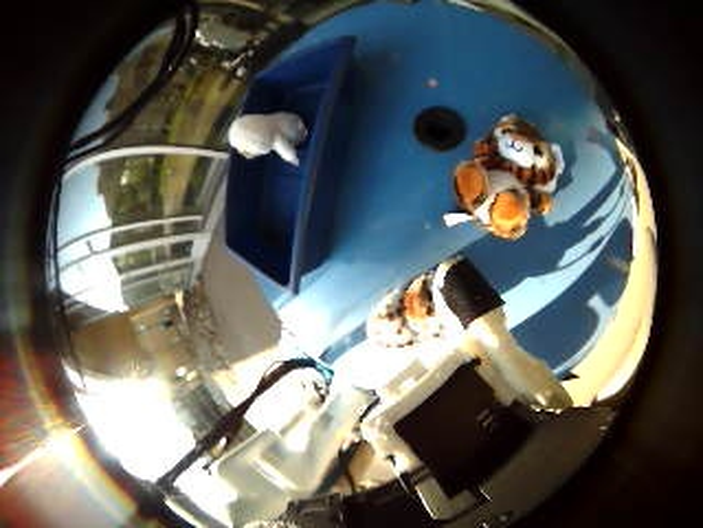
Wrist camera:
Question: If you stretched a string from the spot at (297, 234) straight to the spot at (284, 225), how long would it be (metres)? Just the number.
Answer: 0.160

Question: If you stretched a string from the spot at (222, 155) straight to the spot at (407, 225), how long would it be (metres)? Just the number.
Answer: 1.928

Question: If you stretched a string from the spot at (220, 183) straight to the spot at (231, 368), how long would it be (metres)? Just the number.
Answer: 4.731

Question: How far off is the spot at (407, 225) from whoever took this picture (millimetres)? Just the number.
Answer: 231

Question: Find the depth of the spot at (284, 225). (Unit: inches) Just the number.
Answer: 13.3

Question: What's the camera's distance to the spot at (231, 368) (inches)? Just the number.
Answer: 135.6

